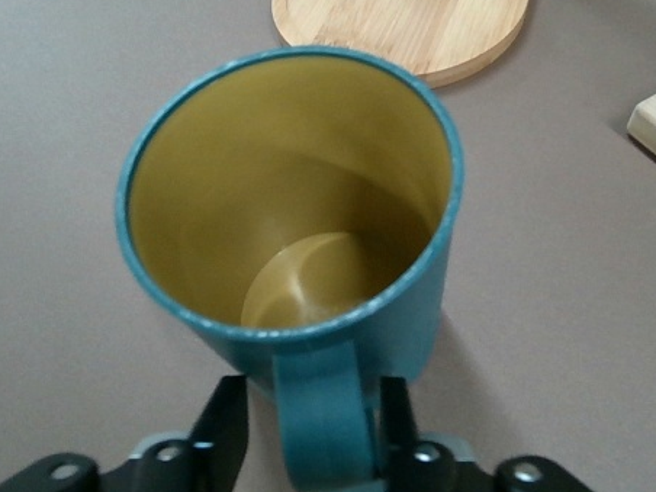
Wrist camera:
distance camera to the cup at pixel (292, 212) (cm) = 21.0
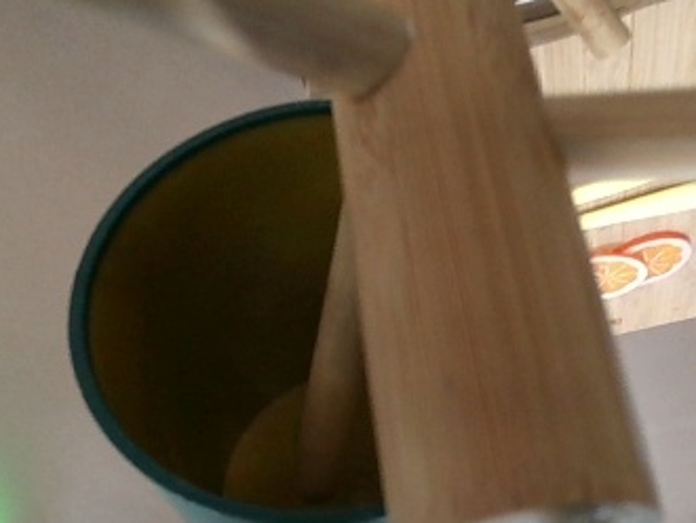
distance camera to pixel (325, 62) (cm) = 8.4
